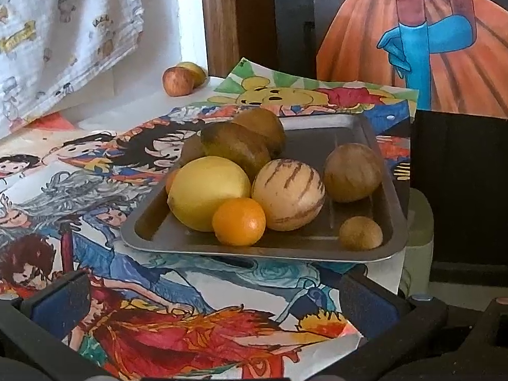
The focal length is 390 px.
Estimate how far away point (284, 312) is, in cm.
19.6
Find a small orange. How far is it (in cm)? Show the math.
Position in the image: (237, 221)
Endpoints: (212, 222), (266, 222)
Apparent size = 266 − 212 = 54 px
Physical size ≈ 3.4 cm
Distance = focal length × physical size / apparent size = 390 × 3.4 / 54 = 24.6 cm
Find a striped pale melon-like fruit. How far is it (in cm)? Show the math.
Position in the image: (289, 188)
Endpoints: (273, 161), (306, 225)
Apparent size = √((306 − 273)² + (225 − 161)²) = 72 px
Physical size ≈ 5.0 cm
Distance = focal length × physical size / apparent size = 390 × 5.0 / 72 = 27.1 cm
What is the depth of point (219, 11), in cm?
74.6
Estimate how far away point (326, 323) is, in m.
0.183
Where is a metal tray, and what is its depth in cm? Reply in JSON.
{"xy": [152, 230], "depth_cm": 29.0}
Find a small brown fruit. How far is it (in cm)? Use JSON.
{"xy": [360, 235], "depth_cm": 22.6}
